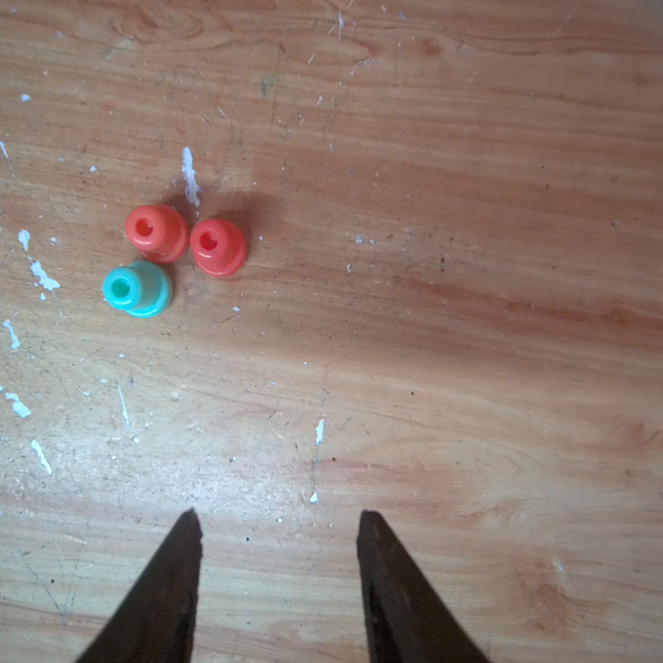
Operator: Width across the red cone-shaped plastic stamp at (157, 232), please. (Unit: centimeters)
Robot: That'd be about 2.9 cm.
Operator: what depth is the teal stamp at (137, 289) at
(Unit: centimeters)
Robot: Close to 16.0 cm.
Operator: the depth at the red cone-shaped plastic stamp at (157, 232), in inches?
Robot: Close to 6.2 in.
